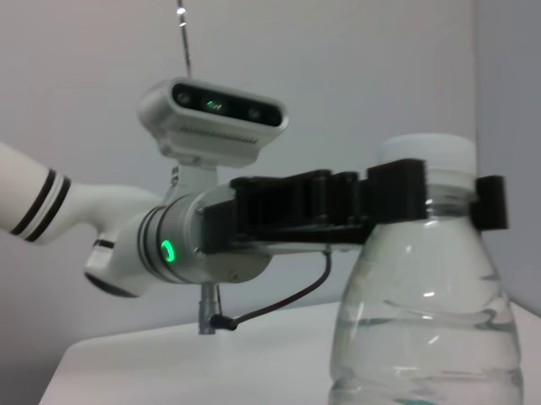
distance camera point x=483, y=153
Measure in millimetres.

742 millimetres

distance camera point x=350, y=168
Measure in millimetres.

734 millimetres

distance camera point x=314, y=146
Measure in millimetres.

720 millimetres

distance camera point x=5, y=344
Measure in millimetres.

690 millimetres

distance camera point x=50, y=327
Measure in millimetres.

698 millimetres

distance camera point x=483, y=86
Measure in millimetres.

719 millimetres

